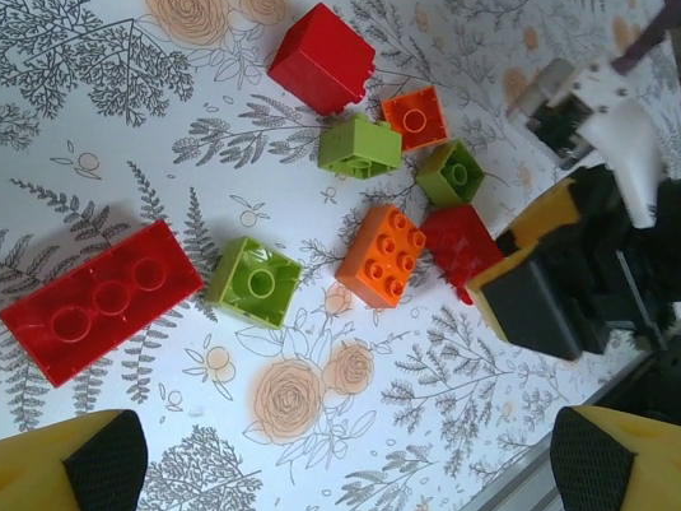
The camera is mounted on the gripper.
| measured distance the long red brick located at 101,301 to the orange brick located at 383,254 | 5.4 in. |
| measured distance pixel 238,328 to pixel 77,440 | 6.1 in. |
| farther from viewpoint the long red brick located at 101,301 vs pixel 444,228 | Pixel 444,228. |
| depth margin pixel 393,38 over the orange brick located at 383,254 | 1.8 in. |
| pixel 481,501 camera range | 12.6 in. |
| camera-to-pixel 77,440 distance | 3.0 in. |
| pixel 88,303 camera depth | 7.0 in. |
